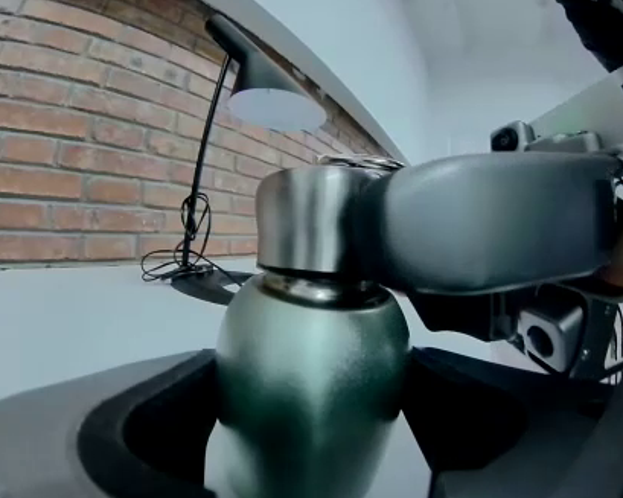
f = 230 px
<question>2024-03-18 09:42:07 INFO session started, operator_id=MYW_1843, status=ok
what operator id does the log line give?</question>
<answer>MYW_1843</answer>
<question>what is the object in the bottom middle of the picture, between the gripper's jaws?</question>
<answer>a green metal bottle</answer>
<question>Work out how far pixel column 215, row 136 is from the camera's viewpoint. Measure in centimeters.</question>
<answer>It's about 55.6cm away.</answer>
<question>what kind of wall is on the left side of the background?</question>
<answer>a brick wall</answer>
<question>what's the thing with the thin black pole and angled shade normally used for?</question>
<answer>lighting up a space</answer>
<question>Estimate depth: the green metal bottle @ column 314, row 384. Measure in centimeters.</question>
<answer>7.2cm or so.</answer>
